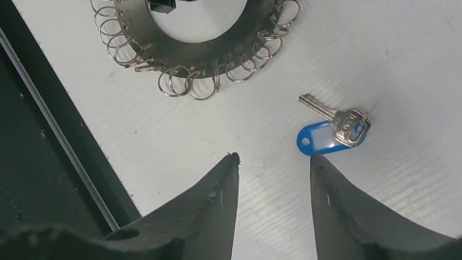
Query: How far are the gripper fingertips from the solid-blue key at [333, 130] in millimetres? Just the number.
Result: 118
